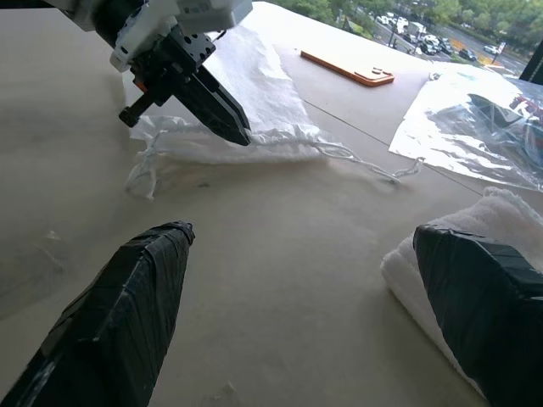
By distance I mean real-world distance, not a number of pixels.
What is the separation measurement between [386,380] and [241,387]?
0.07 metres

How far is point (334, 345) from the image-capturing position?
0.18 metres

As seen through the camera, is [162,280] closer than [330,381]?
Yes

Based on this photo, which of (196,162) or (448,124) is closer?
(196,162)

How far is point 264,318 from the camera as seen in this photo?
18.6cm

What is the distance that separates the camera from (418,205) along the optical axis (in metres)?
0.29

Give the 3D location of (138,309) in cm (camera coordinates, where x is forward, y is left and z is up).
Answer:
(6.4, 2.5, -2.1)

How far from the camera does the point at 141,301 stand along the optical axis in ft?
0.21

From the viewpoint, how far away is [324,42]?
25.24 inches

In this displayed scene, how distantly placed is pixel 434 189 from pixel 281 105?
19.5 cm

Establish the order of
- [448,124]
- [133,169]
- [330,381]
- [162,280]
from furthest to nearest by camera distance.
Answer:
[448,124] → [133,169] → [330,381] → [162,280]

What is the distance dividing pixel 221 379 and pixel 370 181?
0.711 feet

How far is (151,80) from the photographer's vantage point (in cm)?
26.0

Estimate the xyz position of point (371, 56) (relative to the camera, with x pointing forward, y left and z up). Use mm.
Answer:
(605, -189, 267)

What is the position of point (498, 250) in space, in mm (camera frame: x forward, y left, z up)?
(72, -50, -10)

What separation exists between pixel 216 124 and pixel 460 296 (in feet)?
0.81

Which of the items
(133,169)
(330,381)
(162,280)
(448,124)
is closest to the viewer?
(162,280)

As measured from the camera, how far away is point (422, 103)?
1.413ft

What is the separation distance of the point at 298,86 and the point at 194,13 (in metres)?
0.26

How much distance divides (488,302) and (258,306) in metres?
0.14

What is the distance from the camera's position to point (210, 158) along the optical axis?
0.29 m

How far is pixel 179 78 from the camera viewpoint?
0.26m
